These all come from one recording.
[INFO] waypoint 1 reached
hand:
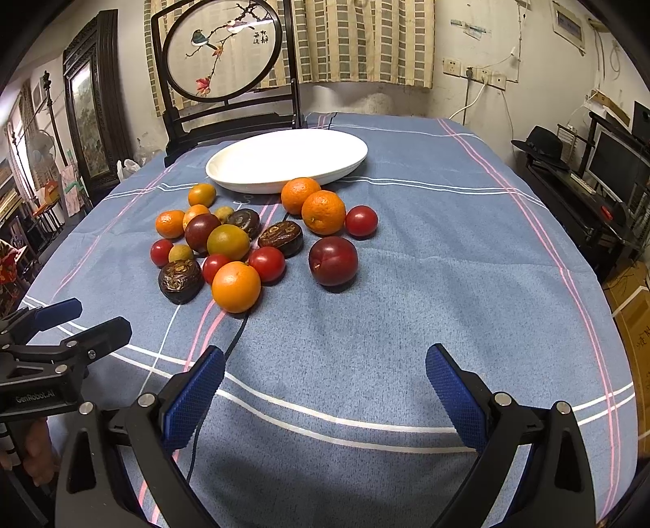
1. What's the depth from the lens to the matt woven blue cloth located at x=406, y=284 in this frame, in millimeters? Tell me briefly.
Maybe 197 millimeters.
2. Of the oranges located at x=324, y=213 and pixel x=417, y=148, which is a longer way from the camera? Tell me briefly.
Pixel x=417, y=148 is the more distant one.
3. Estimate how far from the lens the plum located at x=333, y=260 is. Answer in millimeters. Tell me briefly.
It's about 182 millimeters away.
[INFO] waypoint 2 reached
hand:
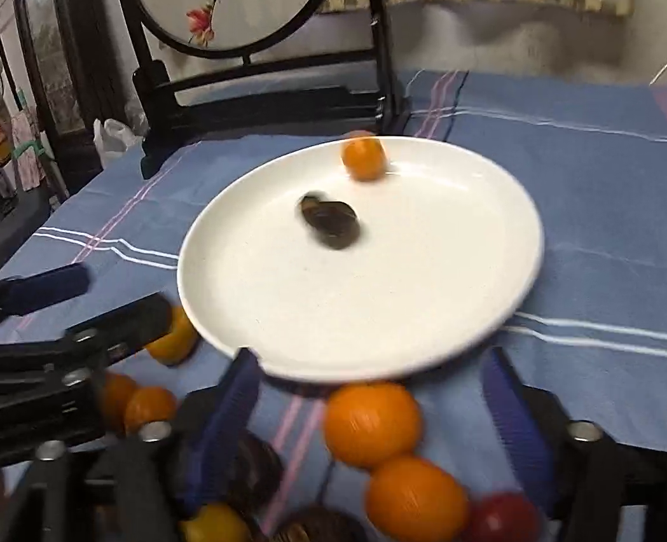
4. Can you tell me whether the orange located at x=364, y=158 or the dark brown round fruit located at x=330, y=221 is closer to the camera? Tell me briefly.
The dark brown round fruit is nearer.
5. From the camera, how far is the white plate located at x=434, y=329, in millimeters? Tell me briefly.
It's about 217 millimeters away.
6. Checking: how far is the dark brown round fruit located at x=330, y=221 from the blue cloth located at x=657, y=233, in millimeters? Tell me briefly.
Just about 259 millimeters.
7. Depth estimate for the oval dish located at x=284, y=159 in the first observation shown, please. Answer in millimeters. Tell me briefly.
About 393 millimeters.
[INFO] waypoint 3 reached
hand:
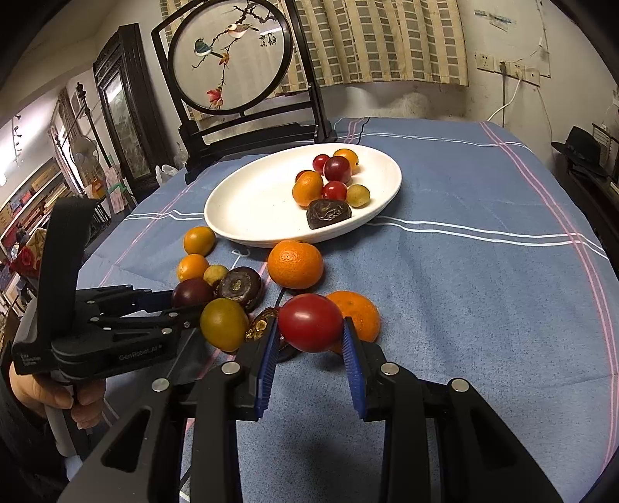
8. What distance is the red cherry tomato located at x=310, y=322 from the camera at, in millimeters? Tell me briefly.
That's 107 millimeters.
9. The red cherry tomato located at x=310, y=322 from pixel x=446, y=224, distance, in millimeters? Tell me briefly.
About 193 millimeters, straight-line.
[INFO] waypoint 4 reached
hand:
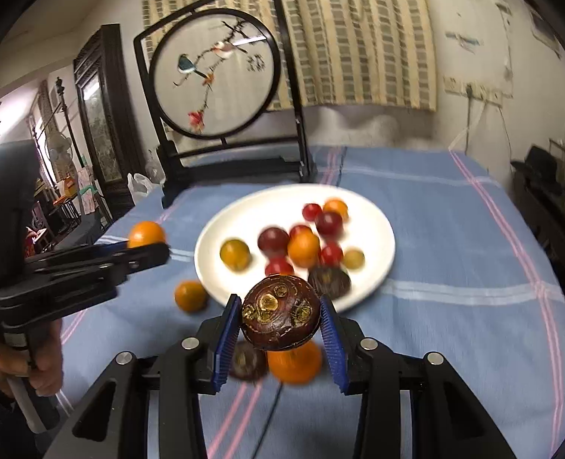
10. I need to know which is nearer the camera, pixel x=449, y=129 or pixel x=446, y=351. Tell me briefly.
Pixel x=446, y=351, it seems.
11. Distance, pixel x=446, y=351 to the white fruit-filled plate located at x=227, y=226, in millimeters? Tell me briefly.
Close to 331 millimeters.
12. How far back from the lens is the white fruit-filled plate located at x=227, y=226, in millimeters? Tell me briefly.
347 millimeters.
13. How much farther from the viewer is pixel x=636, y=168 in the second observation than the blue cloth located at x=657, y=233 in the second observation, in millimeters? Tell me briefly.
Depth difference is 64 millimeters.
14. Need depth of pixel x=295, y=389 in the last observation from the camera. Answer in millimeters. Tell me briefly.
Maybe 162 millimeters.
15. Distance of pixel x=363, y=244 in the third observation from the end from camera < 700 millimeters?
yes
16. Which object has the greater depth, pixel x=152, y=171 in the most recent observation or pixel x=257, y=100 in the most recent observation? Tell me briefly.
Looks like pixel x=152, y=171 in the most recent observation.
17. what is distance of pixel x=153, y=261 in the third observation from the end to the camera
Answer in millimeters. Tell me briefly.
Somewhere near 340 millimeters.
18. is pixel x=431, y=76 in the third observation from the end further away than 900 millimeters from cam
no
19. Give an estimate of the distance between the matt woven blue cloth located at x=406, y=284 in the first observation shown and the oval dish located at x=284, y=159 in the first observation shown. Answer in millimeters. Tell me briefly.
About 318 millimeters.
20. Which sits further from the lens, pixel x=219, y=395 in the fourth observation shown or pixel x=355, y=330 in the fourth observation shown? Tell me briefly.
My answer is pixel x=219, y=395 in the fourth observation shown.
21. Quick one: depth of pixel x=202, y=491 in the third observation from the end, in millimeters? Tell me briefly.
Maybe 67 millimeters.
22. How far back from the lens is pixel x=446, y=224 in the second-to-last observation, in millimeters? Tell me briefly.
Pixel x=446, y=224 in the second-to-last observation sits about 218 millimeters away.
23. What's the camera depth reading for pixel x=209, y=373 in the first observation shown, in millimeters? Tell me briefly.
It's 91 millimeters away.
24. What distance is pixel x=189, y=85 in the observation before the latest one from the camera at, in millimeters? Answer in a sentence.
Pixel x=189, y=85 in the observation before the latest one sits about 379 millimeters away.
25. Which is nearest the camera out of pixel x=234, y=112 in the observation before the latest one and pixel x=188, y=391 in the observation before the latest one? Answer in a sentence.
Pixel x=188, y=391 in the observation before the latest one is closer.
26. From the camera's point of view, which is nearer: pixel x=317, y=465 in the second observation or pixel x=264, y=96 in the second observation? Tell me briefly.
Pixel x=317, y=465 in the second observation is closer.
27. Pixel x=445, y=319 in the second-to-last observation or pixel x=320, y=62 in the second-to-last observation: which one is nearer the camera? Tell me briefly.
I'd say pixel x=445, y=319 in the second-to-last observation.
